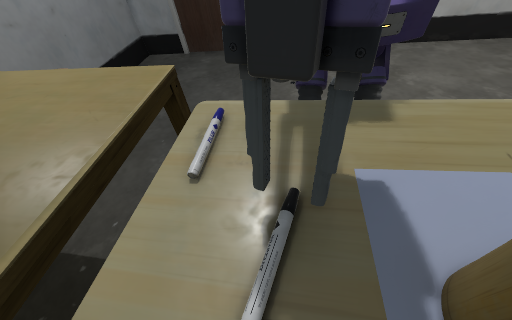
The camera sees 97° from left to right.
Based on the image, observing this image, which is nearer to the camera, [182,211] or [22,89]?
[182,211]

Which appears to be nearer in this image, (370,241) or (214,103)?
(370,241)

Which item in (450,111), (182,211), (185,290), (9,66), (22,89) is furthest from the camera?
(9,66)

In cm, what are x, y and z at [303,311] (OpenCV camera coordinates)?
(3.6, 11.4, 17.1)

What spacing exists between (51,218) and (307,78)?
0.319 meters

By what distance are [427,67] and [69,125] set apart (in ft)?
7.622

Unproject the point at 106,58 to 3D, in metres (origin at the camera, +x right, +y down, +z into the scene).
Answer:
(-1.378, -0.936, 2.081)

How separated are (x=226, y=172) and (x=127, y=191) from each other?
1207 mm

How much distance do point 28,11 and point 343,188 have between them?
7.368 ft

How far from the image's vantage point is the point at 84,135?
35.6 cm

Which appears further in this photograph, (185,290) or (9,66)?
(9,66)

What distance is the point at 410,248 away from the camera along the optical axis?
0.193 meters

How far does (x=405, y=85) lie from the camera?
5.497 feet

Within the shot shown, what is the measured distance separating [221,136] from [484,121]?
0.342 m

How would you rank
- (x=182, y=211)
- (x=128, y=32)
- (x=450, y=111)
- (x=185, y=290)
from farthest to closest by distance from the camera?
(x=128, y=32)
(x=450, y=111)
(x=182, y=211)
(x=185, y=290)

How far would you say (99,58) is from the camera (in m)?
2.010

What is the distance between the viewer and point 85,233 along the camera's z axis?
3.618 ft

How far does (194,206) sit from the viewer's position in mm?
246

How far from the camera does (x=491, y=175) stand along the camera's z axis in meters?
0.233

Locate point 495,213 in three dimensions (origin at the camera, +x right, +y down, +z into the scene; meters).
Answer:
(0.218, 0.049, 0.205)

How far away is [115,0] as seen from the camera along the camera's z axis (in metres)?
2.152

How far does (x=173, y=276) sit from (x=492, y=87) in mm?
2248

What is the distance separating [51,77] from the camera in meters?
0.535
